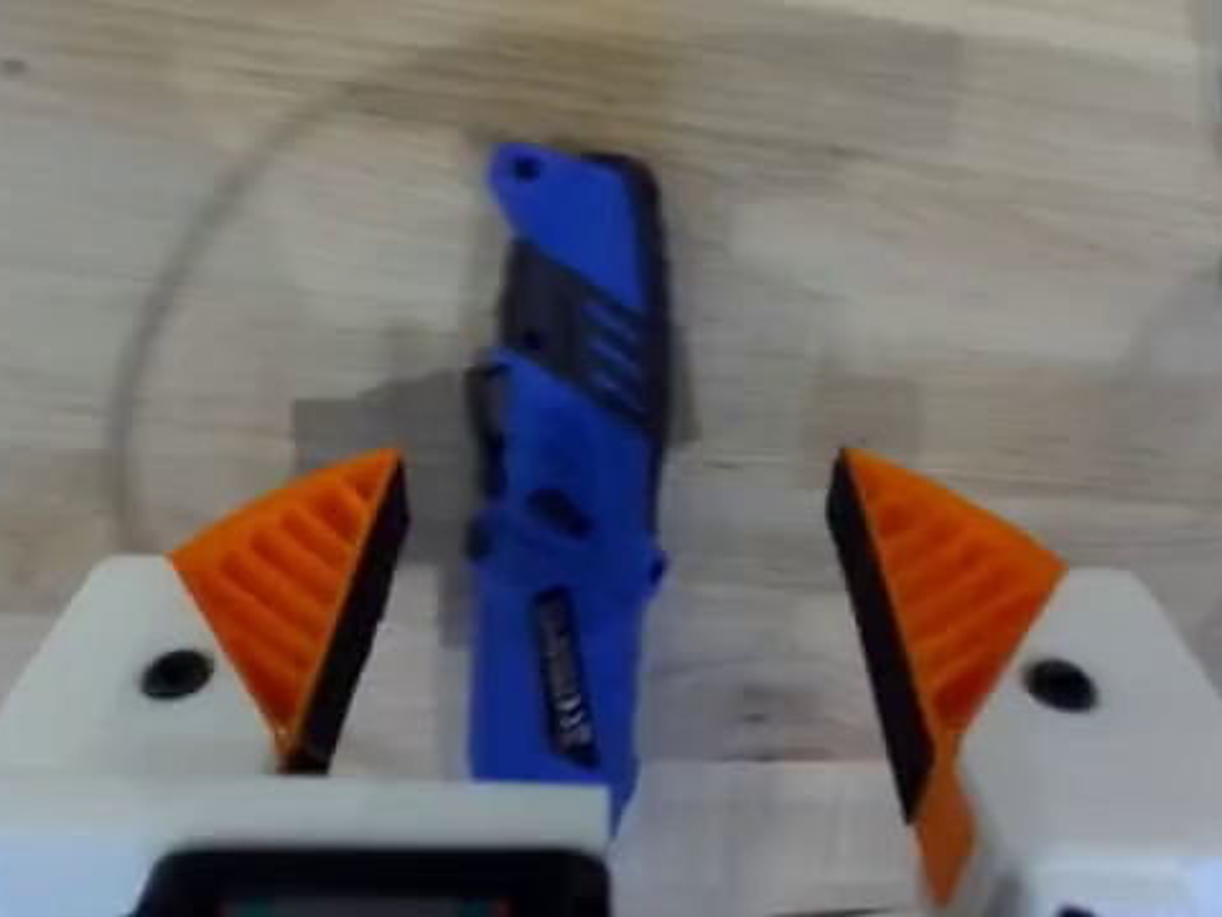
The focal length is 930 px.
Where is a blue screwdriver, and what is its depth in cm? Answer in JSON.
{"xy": [568, 485], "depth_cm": 23.4}
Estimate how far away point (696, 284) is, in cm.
27.1
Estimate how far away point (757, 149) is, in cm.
26.7
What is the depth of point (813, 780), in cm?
31.0
